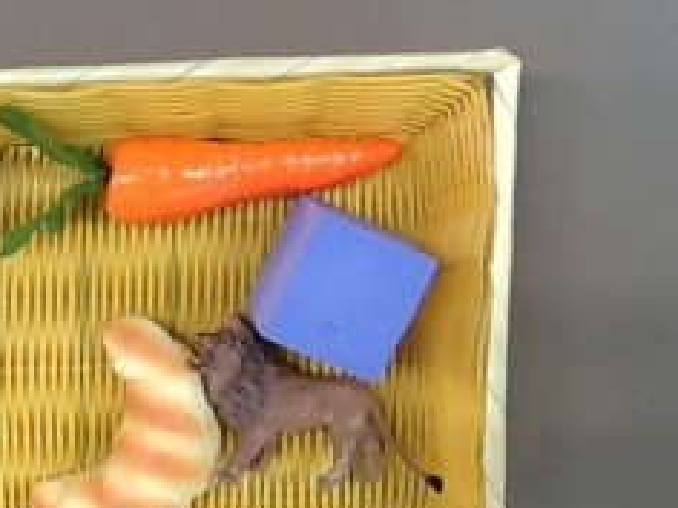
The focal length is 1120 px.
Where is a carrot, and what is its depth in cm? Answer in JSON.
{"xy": [245, 176], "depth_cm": 51.8}
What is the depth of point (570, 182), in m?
0.549
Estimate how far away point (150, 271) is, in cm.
55.0
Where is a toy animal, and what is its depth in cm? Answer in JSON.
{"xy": [294, 408], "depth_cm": 52.6}
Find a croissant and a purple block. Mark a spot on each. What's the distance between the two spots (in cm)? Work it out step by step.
Croissant: at (139, 437), depth ≈ 53.3 cm
Purple block: at (343, 291), depth ≈ 49.0 cm
Gap across the image ≈ 11.8 cm
Depth gap = 53.3 - 49.0 = 4.3 cm
Straight-line distance = √(gap across the image² + depth gap²) = √(11.8² + 4.3²) = 12.6 cm
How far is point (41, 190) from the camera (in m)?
0.545
